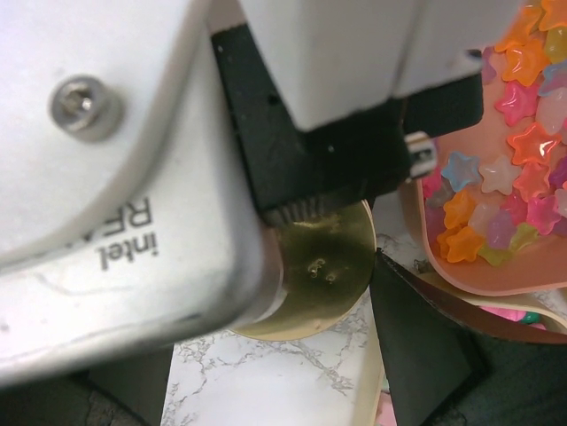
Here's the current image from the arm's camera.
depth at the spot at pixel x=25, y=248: 3 centimetres.
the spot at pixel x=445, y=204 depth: 19 centimetres.
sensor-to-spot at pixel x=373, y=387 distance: 23 centimetres.
